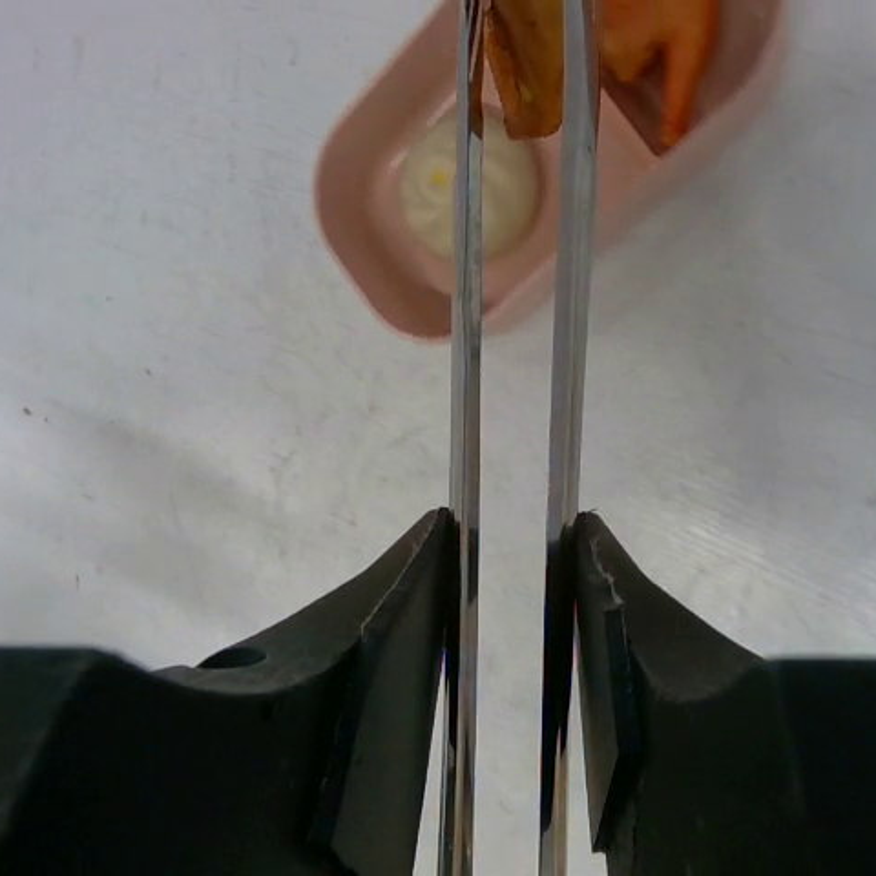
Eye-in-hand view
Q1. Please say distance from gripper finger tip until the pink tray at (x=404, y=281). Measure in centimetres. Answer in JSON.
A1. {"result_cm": 19.0}

